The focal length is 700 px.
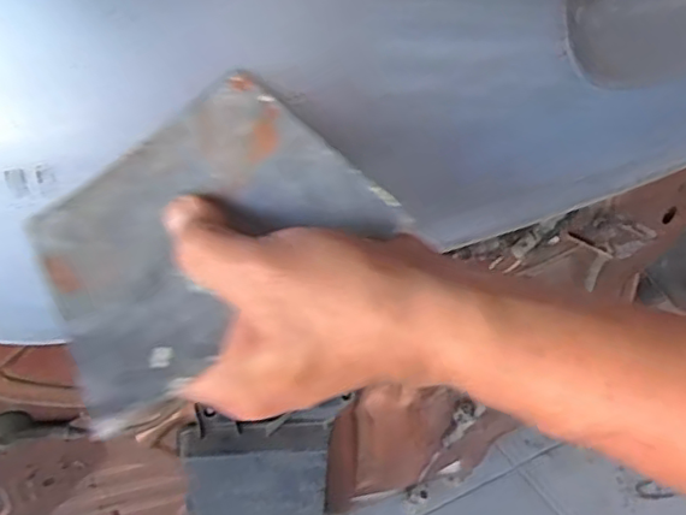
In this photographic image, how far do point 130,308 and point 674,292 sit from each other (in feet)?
3.274

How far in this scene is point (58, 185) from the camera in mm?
301

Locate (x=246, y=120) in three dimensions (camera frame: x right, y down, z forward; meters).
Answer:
(-0.042, -0.059, 0.304)

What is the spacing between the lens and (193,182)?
302mm

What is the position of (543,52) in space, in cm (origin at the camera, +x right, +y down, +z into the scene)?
(10.8, -11.1, 38.0)

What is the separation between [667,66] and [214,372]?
0.340 meters

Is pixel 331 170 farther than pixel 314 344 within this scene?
Yes

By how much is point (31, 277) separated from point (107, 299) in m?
0.050

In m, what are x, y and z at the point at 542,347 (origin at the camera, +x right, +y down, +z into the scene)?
(0.070, 0.032, 0.248)

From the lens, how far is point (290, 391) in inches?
10.50

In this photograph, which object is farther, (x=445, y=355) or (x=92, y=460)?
(x=92, y=460)

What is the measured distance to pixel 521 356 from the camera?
24.8cm

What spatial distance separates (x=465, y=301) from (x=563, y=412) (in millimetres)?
51

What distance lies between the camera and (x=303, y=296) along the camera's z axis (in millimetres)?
250

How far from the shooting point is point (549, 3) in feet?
1.212

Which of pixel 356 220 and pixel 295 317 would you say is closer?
pixel 295 317

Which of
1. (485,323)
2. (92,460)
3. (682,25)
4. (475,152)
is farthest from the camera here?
(92,460)

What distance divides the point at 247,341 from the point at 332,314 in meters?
0.040

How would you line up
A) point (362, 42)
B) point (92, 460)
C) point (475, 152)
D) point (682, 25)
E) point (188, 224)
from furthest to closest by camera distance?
point (92, 460), point (682, 25), point (475, 152), point (362, 42), point (188, 224)

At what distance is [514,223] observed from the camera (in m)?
0.432

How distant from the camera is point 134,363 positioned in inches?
10.92

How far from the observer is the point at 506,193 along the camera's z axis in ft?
1.351

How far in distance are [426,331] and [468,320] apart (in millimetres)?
15
